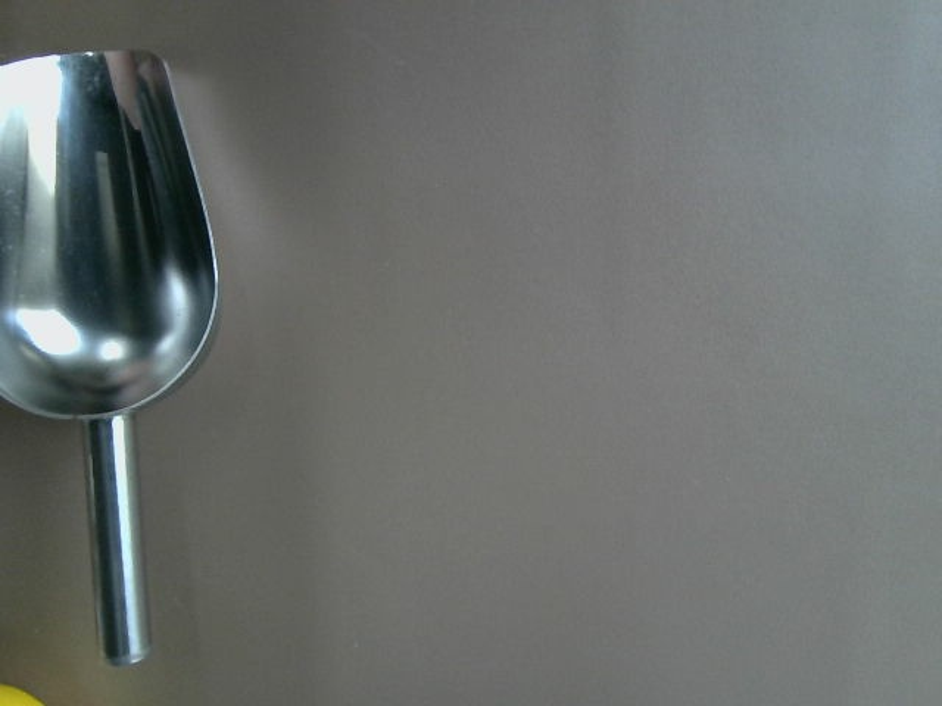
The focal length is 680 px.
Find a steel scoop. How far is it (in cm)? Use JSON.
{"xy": [106, 243], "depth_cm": 26.8}
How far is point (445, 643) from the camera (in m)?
0.323
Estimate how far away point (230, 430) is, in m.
0.304
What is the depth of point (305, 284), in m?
0.295
